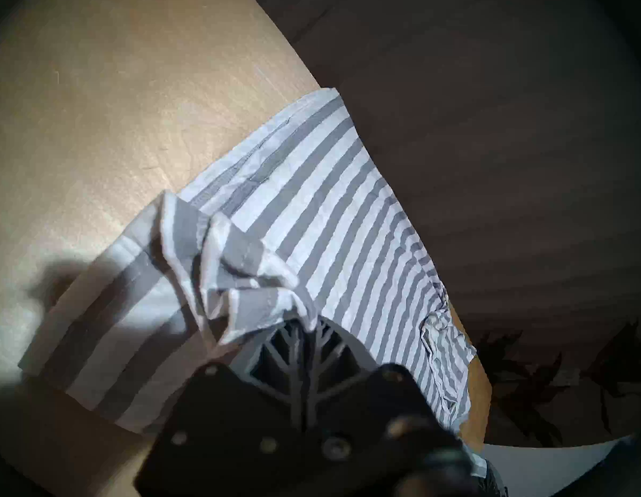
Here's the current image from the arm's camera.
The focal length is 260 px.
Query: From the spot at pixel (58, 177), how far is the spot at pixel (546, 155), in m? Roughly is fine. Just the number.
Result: 1.01
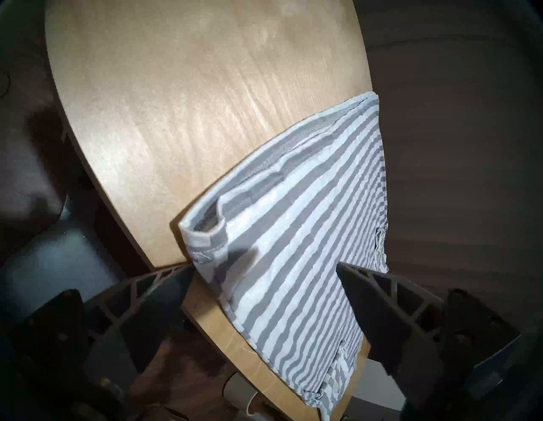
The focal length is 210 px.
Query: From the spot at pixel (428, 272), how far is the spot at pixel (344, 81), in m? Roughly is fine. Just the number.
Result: 1.41
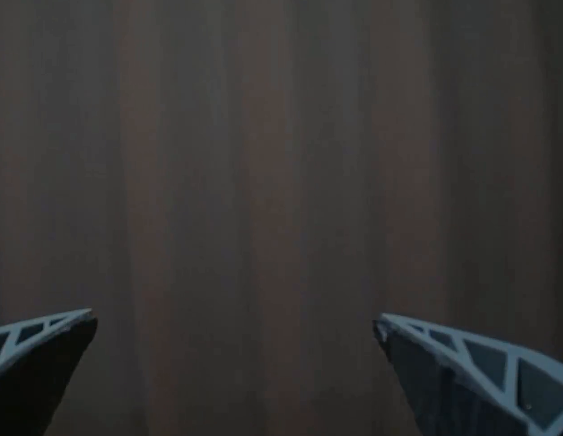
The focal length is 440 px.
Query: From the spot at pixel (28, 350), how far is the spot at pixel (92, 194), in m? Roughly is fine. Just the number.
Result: 0.71
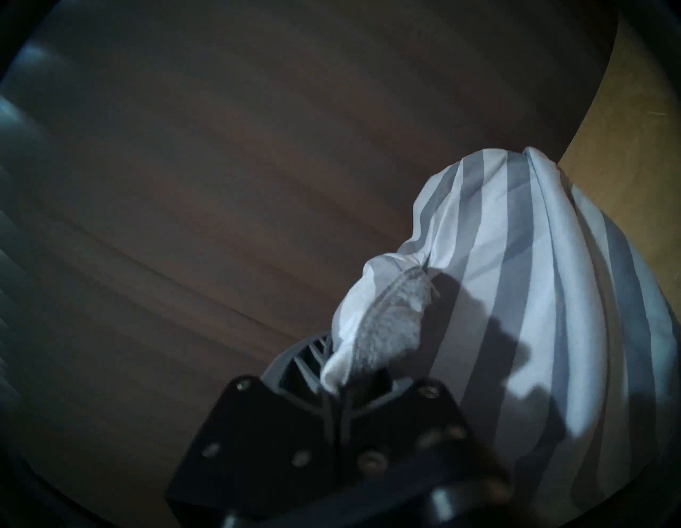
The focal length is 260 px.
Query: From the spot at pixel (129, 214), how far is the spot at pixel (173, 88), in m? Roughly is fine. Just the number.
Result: 0.37
